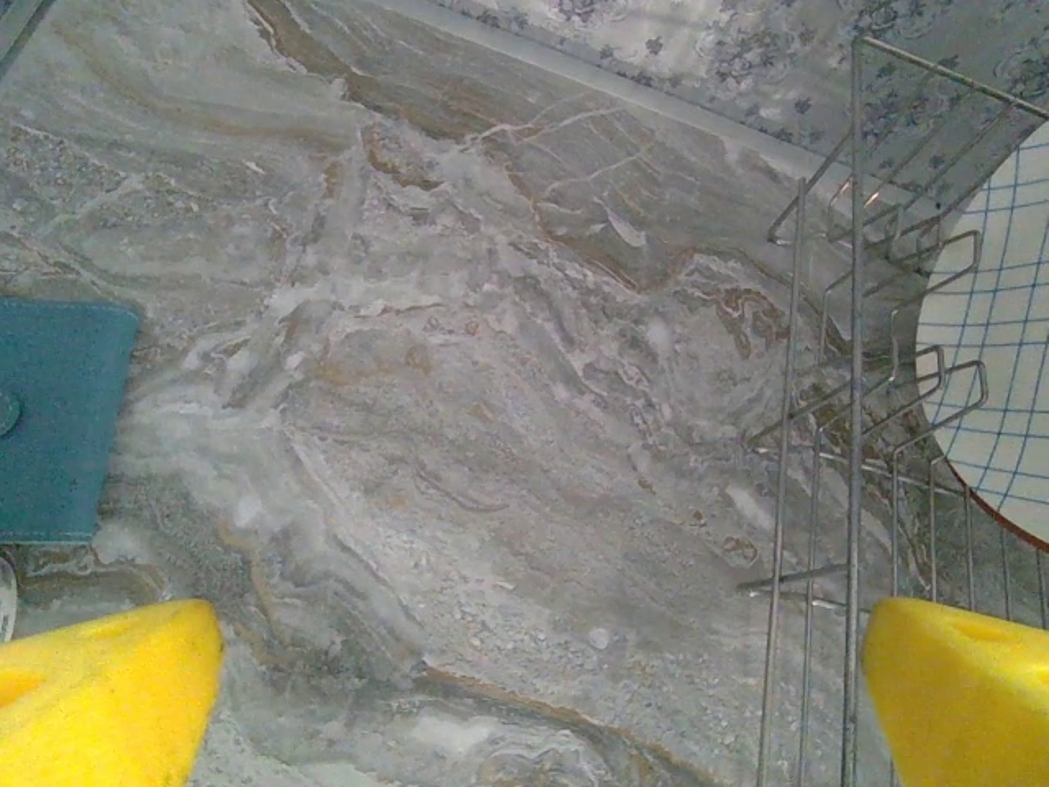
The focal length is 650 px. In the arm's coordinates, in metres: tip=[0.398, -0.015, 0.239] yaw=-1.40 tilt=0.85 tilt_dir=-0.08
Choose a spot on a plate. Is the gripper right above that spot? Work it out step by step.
Plate: at (985, 315)
Where the gripper would land: (408, 640)
Offset right in the image ≈ 0.291 m
Offset up in the image ≈ 0.165 m
Image right, in the arm's axes = (cos(yaw), sin(yaw)) = (cos(-1.40), sin(-1.40)) = (0.170, -0.985)
Image up, in the arm's axes = (-sin(yaw), cos(yaw)) = (0.985, 0.170)
Move = offset right × image right + offset up × image up = 0.291 × (0.170, -0.985) + 0.165 × (0.985, 0.170) = (0.212, -0.259) m
New position = tip + move = (0.398, -0.015) + (0.212, -0.259) = (0.610, -0.274) m
Length of the move = √(0.212² + (-0.259)²) = 0.335 m
Lined up (within 0.02 m)? 0.335 ≥ 0.02, so no
